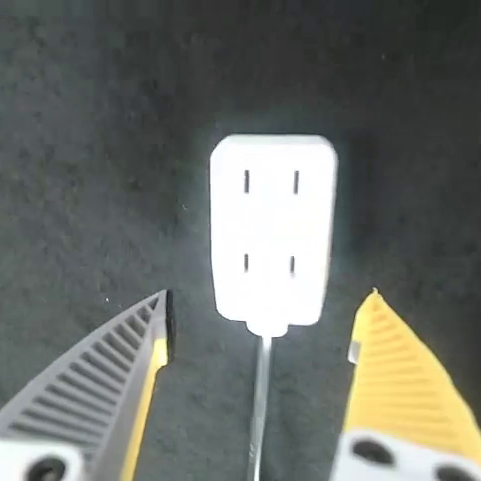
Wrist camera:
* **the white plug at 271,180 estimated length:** 2.2 in.
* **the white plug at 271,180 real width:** 1.1 in.
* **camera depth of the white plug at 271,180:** 4.3 in.
